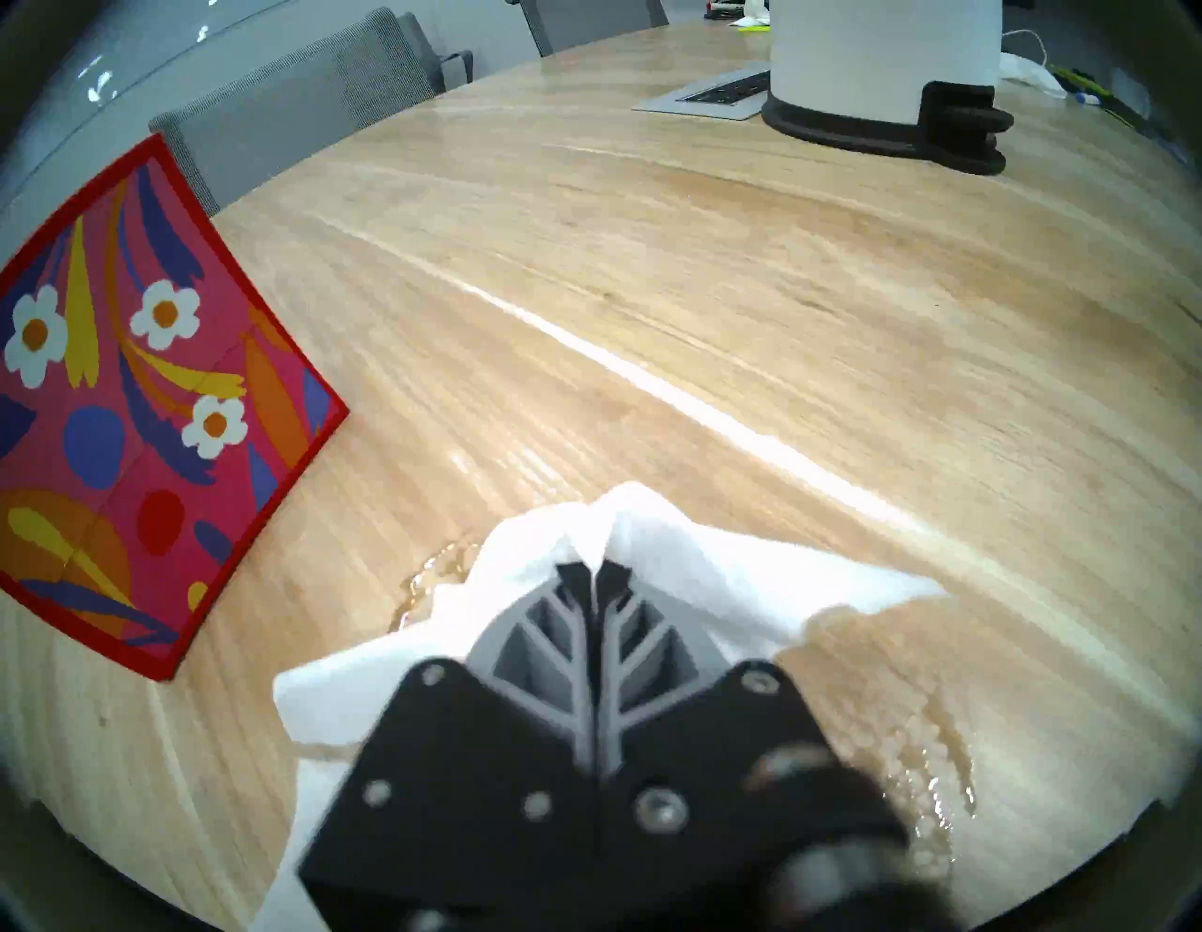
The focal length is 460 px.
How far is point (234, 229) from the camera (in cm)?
41.6
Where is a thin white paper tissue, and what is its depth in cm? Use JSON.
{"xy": [766, 587], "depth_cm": 11.3}
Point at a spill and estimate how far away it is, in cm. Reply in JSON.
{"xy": [452, 561], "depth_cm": 13.0}
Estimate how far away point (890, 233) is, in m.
0.196
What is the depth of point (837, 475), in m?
0.126
